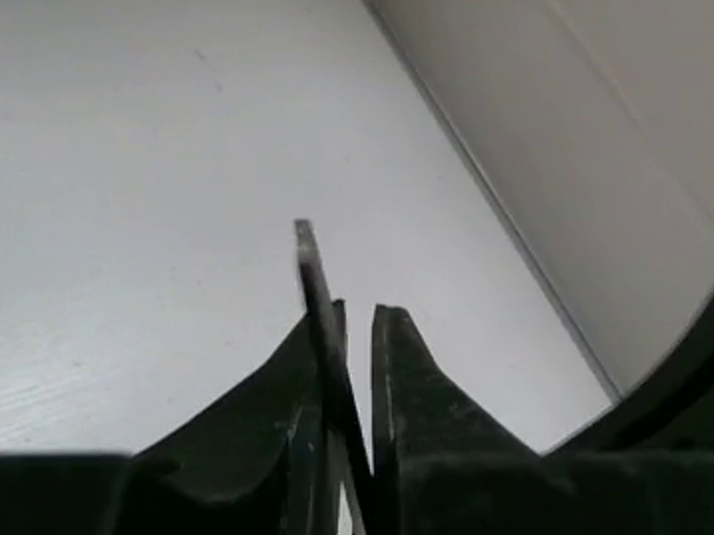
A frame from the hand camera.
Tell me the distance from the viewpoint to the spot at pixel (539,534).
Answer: ~3.2 centimetres.
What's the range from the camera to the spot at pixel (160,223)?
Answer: ~52.0 centimetres.
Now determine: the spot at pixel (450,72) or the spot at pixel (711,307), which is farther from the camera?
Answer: The spot at pixel (450,72).
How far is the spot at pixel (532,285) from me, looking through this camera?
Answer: ~75.8 centimetres.
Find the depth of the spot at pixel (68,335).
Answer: ~44.3 centimetres.
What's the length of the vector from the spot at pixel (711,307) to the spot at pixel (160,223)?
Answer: ~39.9 centimetres.
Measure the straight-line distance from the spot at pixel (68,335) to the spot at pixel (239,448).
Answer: ~39.2 centimetres.
